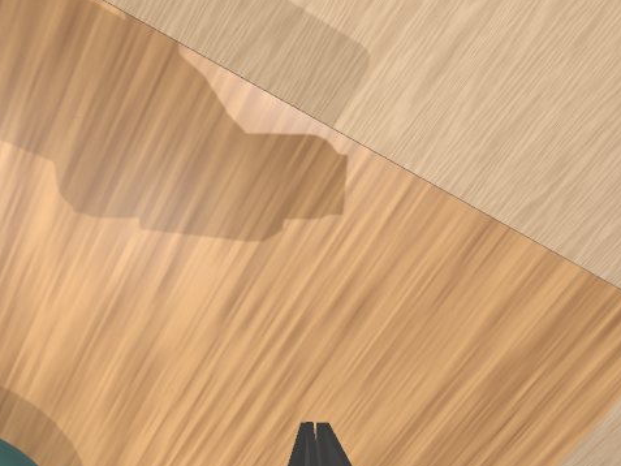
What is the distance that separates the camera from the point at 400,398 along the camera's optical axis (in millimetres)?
258

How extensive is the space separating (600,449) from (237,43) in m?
1.076

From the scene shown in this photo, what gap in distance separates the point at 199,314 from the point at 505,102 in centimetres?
79.0

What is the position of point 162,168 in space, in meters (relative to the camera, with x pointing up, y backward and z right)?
(0.023, -0.208, -0.053)

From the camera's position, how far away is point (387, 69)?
870 millimetres

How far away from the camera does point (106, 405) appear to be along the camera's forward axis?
24.7 centimetres

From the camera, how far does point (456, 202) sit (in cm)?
22.3

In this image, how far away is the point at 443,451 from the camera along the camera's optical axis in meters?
0.273

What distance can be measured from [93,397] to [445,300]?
15.4 cm

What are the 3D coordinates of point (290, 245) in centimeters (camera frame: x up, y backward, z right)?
(-0.5, -22.4, -0.8)

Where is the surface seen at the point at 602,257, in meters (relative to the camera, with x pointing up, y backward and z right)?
(-0.042, -1.031, 0.507)

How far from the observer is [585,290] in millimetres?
244

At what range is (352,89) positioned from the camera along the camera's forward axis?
877mm

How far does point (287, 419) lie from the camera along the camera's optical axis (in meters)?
0.258

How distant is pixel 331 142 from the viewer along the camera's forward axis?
0.209m
